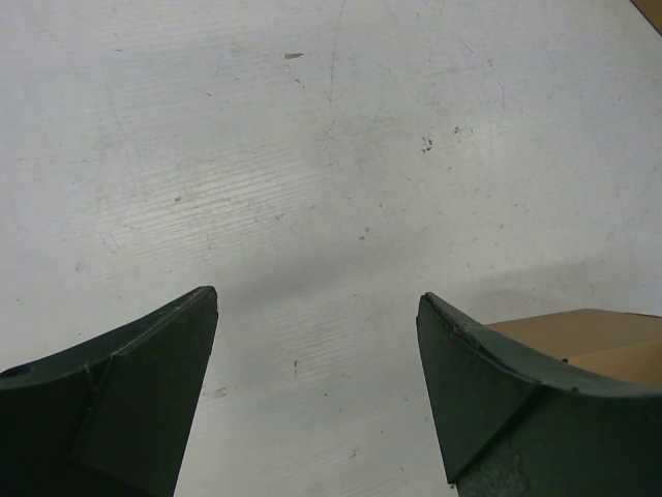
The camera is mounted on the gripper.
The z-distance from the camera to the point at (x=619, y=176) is 12.7 in.
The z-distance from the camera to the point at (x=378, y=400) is 11.4 in.
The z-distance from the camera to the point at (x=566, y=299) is 12.5 in.
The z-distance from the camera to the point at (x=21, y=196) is 9.7 in.
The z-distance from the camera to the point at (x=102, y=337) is 3.8 in.
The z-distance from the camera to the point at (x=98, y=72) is 9.9 in.
